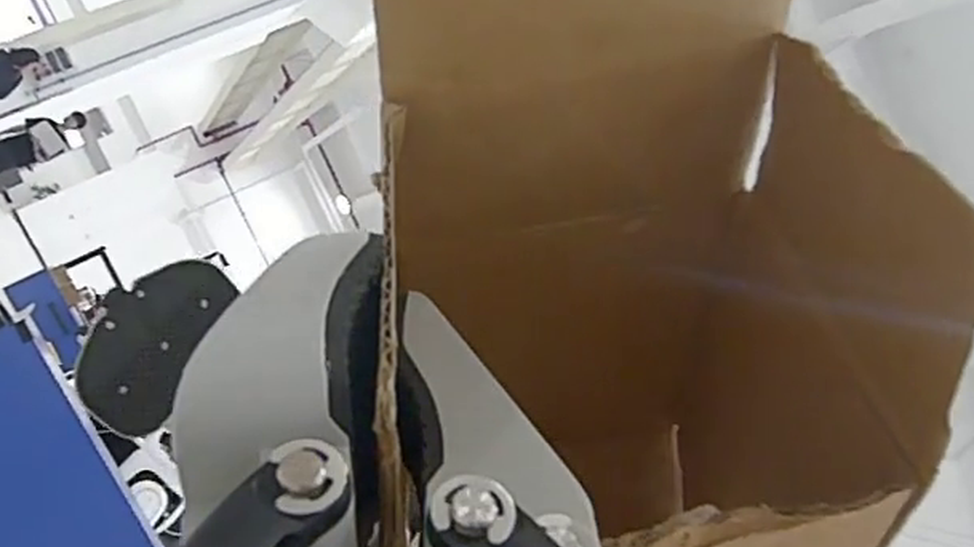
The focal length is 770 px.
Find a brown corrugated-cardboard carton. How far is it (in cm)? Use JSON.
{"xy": [704, 269], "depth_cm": 17.4}
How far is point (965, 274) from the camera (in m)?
0.13
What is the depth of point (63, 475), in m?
1.09
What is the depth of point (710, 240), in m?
0.17
